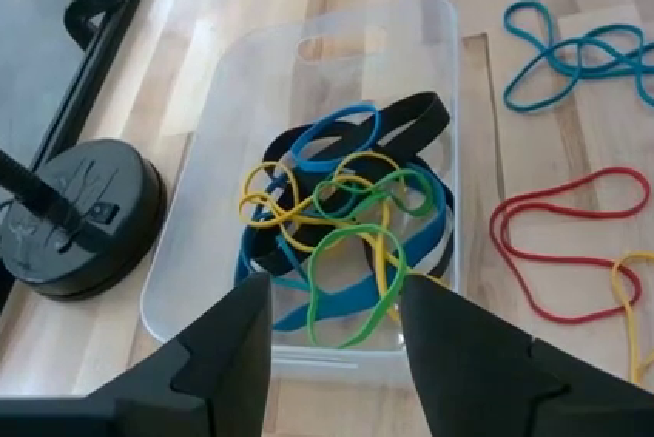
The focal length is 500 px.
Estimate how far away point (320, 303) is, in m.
0.26
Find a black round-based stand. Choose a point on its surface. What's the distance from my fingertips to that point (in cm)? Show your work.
Where the fingertips would meet: at (339, 296), depth ≈ 11.0 cm
Black round-based stand: at (70, 260), depth ≈ 33.5 cm
Forward = object depth - fingertip depth = 33.5 - 11.0 = 22.5 cm
Right of the fingertips ≈ -16.0 cm
Down from the fingertips ≈ 1.5 cm
Straight-line distance = √(forward² + right² + down²) = √(22.5² + (-16.0)² + 1.5²) = 27.6 cm
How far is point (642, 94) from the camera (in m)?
0.27
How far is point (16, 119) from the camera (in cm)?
223.0
